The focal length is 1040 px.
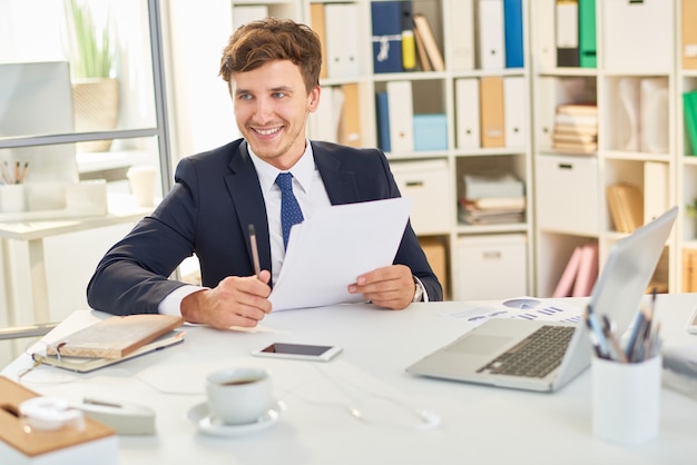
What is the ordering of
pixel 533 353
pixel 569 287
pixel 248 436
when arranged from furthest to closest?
pixel 569 287 > pixel 533 353 > pixel 248 436

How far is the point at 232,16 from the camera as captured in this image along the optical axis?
4.45m

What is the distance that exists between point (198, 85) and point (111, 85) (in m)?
0.63

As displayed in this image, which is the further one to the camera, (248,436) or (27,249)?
(27,249)

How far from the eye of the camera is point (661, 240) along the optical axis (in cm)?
179

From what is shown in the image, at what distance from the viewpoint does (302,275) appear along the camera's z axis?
2045mm

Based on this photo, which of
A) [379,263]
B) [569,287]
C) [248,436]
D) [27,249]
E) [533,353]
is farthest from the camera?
[569,287]

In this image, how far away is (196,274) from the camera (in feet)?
13.6

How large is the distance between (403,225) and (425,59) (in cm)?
278

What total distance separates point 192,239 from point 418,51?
101 inches

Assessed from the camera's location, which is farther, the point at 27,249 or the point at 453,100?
the point at 453,100

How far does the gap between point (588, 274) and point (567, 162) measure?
1.65ft

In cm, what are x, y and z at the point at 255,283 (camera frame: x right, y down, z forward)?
(-18, 10, 197)

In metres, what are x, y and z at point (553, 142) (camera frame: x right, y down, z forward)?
(0.92, -0.40, 4.64)

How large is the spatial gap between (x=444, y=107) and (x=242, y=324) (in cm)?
316

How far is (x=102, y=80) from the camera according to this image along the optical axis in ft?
12.1

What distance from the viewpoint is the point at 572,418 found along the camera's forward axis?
147cm

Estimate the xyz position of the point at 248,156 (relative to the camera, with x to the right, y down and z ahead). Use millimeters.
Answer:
(-236, -180, 2465)

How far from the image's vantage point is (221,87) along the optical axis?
441 centimetres

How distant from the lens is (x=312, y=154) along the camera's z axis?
2520 millimetres

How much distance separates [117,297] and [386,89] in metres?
2.87

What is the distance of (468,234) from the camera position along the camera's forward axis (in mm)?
4848
